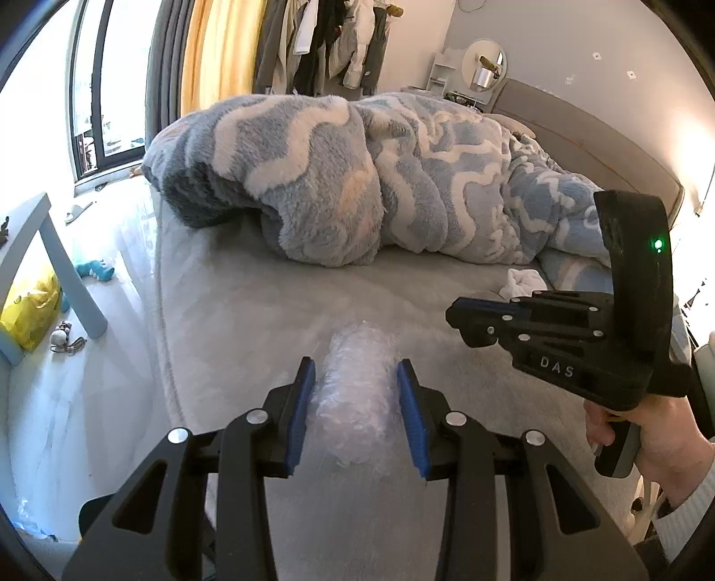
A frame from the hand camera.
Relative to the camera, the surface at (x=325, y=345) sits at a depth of 8 inches.
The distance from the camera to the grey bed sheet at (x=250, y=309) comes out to 8 inches.
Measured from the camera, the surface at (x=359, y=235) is 9 inches away.
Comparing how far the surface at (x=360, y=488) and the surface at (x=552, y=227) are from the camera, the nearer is the surface at (x=360, y=488).
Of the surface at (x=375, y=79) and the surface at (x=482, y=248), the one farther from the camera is the surface at (x=375, y=79).
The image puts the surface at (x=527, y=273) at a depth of 11 inches.
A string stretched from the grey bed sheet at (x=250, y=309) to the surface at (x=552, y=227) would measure 17 inches.
